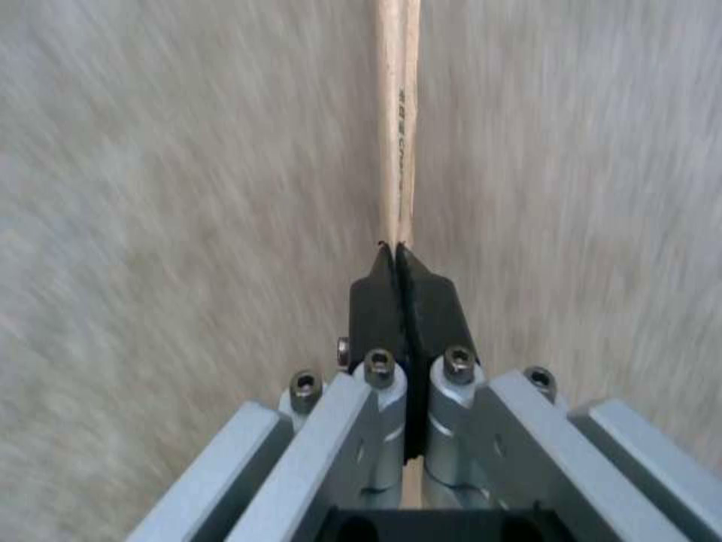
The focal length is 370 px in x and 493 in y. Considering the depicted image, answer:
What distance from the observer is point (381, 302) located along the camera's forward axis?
0.121 meters

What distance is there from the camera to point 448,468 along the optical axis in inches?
3.85

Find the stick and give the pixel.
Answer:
(398, 114)

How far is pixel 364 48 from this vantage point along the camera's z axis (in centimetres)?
18.8
